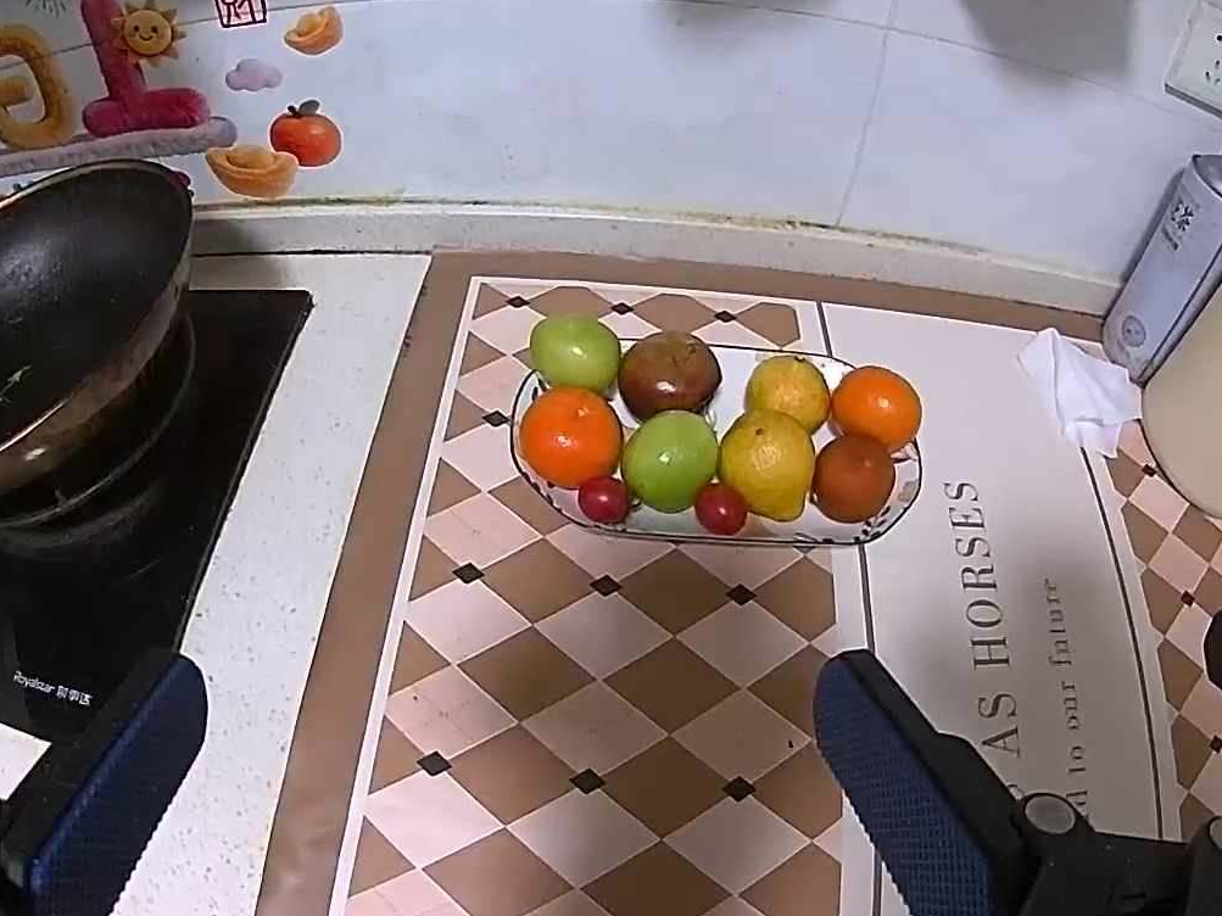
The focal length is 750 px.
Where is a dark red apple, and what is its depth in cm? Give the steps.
Position in the image: (669, 372)
Opposite edges: (619, 382), (718, 365)
Apparent size = √((718 - 619)² + (382 - 365)²) = 100 px
Real size ≈ 6.6 cm
Distance = focal length × real size / apparent size = 750 × 6.6 / 100 = 49.5 cm
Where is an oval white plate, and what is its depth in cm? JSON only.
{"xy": [900, 506], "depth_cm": 42.9}
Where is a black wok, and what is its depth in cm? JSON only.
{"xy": [15, 329], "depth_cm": 51.5}
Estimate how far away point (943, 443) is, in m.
0.487
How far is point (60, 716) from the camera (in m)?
0.391
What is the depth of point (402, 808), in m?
0.365
